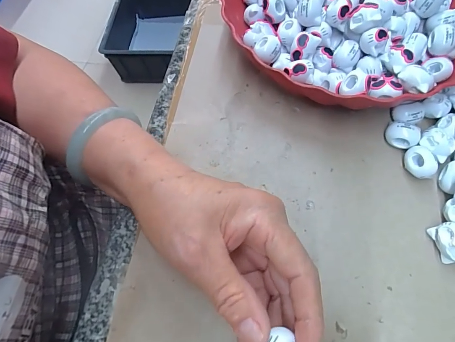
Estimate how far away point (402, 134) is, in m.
0.24
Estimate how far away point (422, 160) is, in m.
0.23
